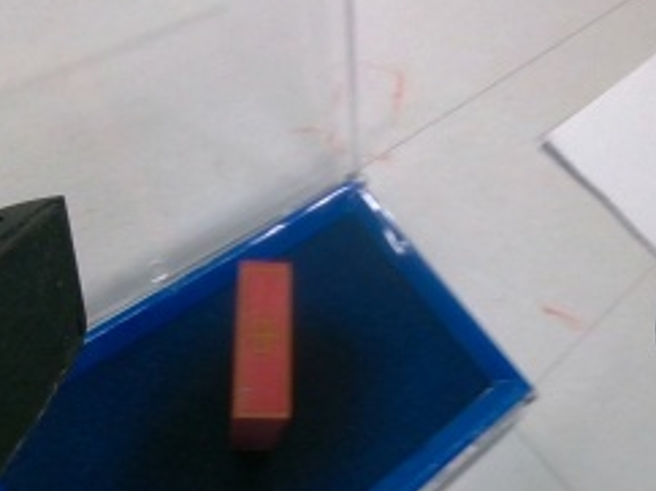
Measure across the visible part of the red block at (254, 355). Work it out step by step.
True span: about 1.1 cm
Opposite edges: (234, 355), (291, 355)
Span in the image = 291 - 234 = 57 px
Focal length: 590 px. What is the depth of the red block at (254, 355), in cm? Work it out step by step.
Distance from the camera = focal length * true span / span in the image = 590 * 1.1 / 57 = 11.4 cm
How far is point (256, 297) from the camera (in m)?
0.124
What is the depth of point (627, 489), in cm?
17.4
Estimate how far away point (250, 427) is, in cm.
11.8
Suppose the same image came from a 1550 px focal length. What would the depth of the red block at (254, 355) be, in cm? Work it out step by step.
Distance from the camera = focal length * true span / span in the image = 1550 * 1.1 / 57 = 29.9 cm
